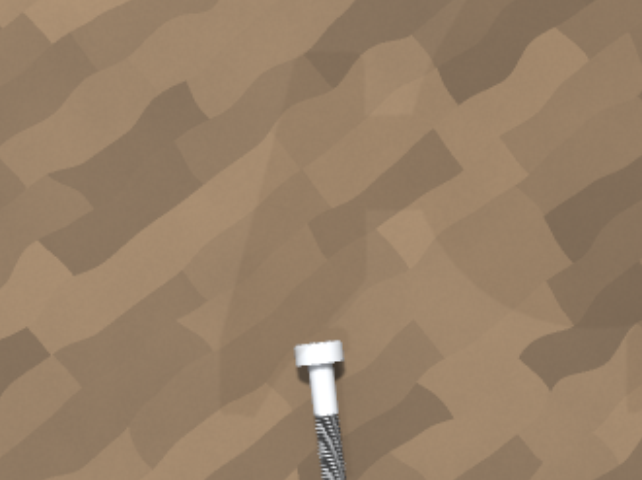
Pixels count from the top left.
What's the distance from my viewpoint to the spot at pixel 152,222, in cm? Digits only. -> 23.7
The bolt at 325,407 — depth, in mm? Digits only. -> 227
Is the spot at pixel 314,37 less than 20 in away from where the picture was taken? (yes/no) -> yes
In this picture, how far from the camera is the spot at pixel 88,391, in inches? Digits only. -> 9.3
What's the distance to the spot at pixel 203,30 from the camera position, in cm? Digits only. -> 23.9
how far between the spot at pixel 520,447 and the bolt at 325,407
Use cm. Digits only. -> 4.1
